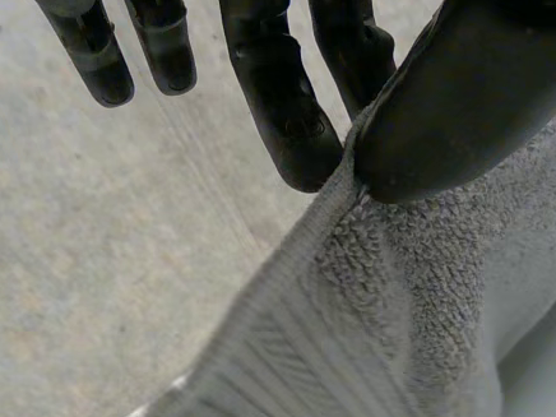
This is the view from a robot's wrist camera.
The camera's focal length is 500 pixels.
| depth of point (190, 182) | 72 cm. |
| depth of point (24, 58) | 65 cm. |
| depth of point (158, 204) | 70 cm. |
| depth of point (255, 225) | 75 cm. |
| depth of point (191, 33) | 73 cm. |
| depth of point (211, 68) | 74 cm. |
